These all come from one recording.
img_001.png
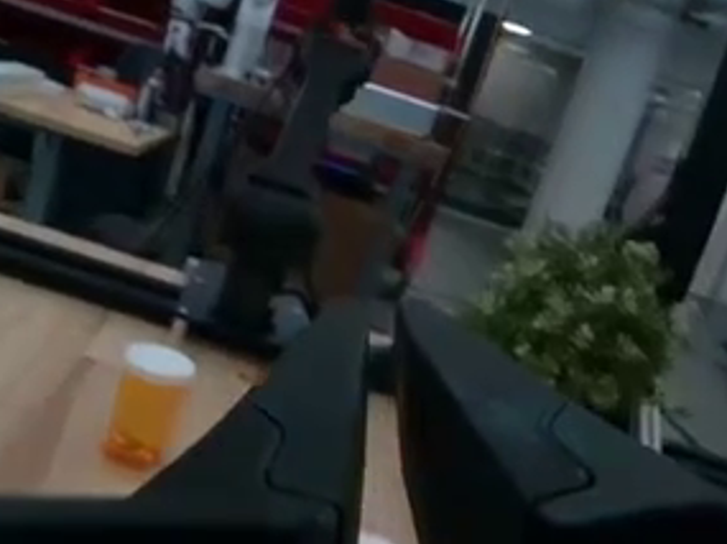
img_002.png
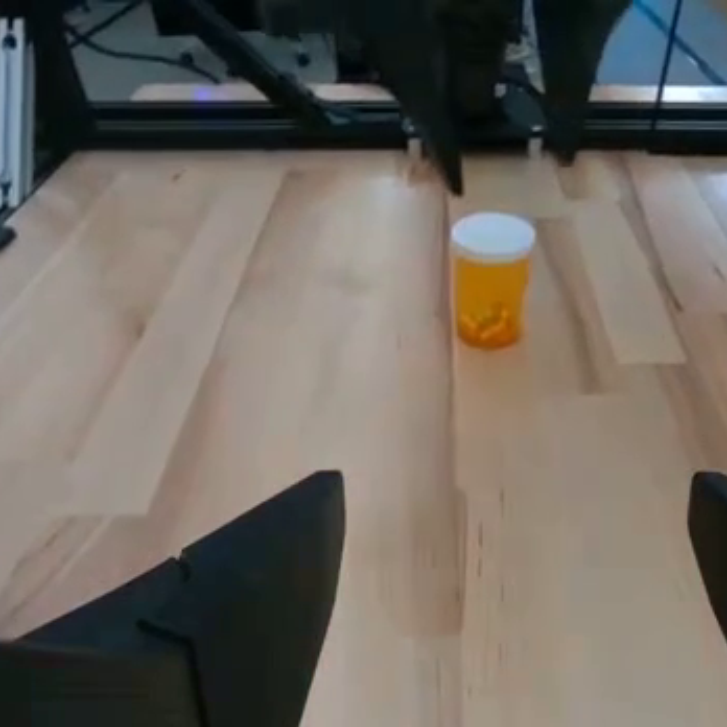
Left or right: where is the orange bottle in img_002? right
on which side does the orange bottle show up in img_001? left
